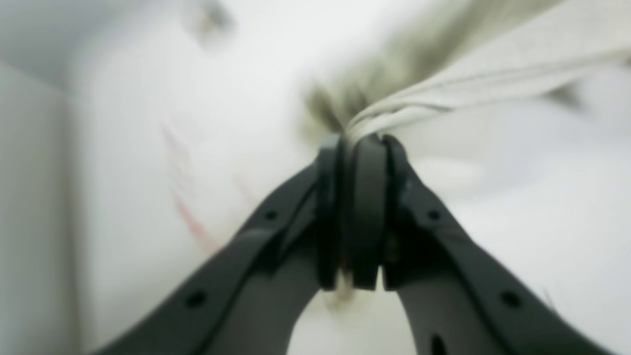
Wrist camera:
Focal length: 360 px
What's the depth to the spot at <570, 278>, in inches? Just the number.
9.3
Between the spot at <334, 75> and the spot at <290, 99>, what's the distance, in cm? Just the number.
5.2
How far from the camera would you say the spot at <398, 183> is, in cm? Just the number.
9.5
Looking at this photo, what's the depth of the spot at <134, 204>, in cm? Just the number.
43.1
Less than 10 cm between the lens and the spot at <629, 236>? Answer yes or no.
No
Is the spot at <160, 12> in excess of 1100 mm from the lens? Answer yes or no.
No
